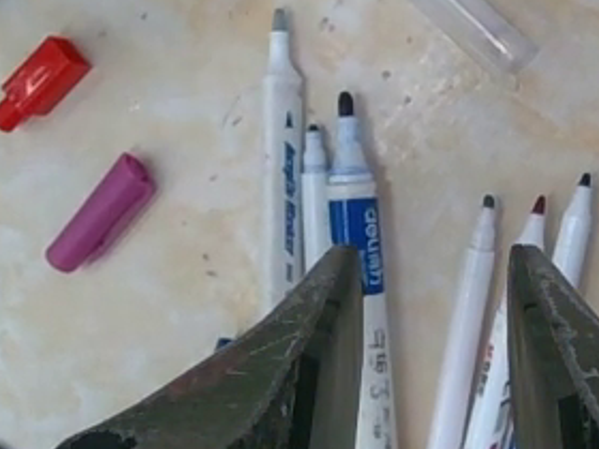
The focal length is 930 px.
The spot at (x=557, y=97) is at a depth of 0.26 m.
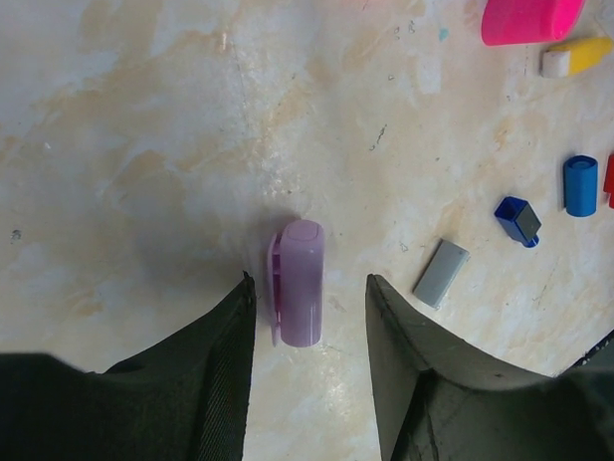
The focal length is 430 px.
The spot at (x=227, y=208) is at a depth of 0.14 m.
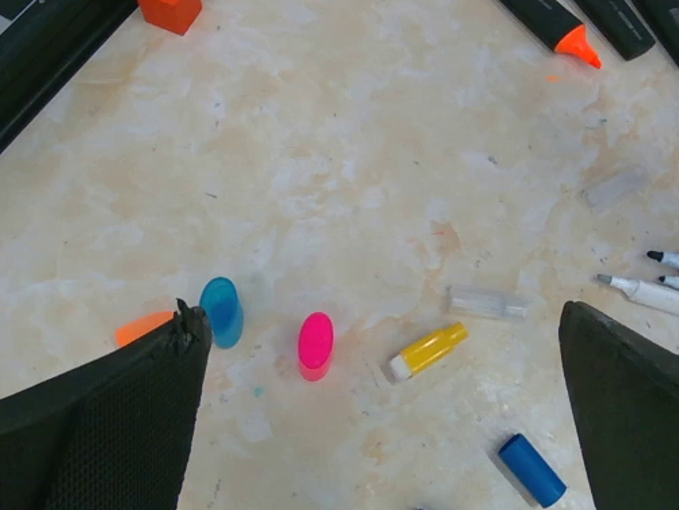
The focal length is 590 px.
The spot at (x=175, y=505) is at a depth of 0.13 m.
